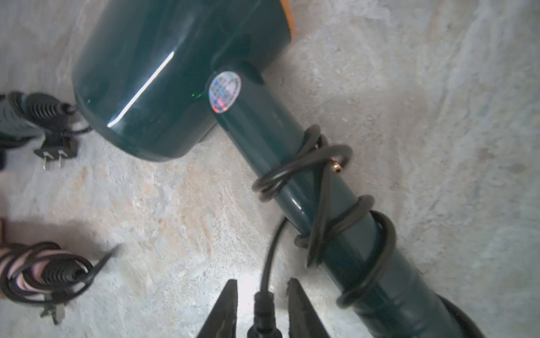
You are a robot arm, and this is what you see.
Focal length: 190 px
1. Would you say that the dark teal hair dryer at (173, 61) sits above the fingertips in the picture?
yes
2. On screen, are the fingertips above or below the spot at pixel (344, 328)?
above
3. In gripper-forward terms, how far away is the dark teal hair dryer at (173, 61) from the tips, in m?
0.039 meters
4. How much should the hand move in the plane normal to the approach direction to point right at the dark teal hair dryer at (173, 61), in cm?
left 4.2 centimeters, then up 9.4 centimeters
